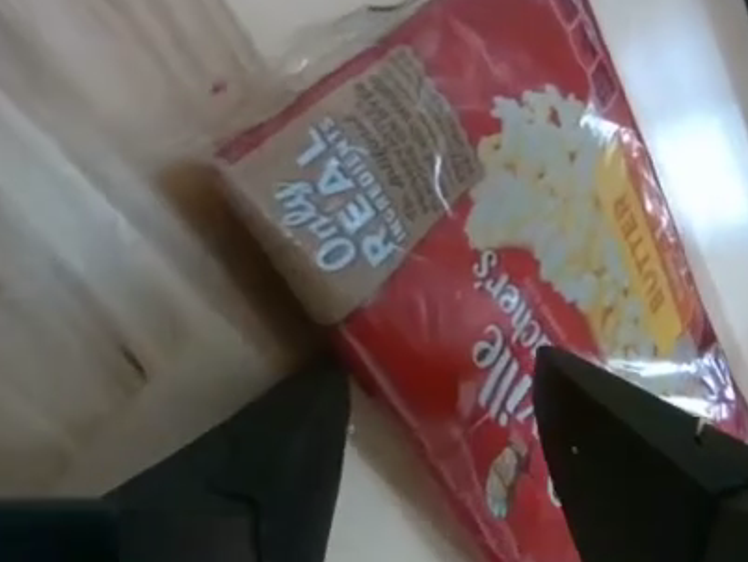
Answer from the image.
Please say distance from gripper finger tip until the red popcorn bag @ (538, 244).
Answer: 2.8 cm.
